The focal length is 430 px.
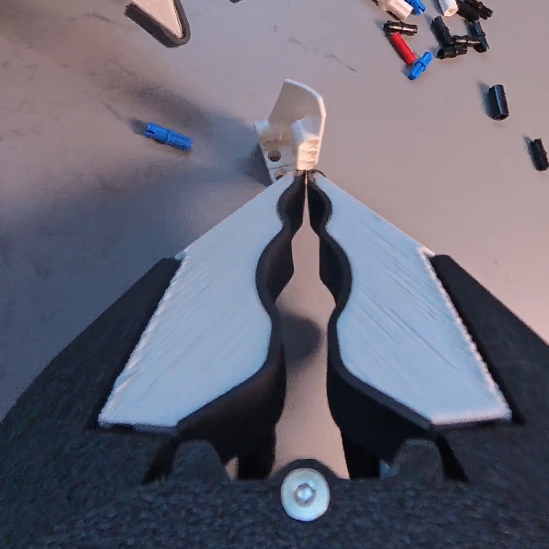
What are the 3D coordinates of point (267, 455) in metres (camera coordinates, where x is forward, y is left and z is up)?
(0.148, 0.001, -0.056)

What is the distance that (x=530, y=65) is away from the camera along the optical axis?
208 millimetres

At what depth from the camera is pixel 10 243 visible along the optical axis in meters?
0.137

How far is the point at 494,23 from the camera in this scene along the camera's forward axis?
0.206m

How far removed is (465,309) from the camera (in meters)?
0.082

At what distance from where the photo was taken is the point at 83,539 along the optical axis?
0.054m

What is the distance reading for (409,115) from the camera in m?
0.182

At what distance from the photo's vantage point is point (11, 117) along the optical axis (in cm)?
14.1

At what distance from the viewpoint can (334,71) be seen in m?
0.175

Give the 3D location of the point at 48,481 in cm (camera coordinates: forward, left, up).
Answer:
(6.4, 2.9, -2.6)

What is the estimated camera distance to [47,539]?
55 millimetres
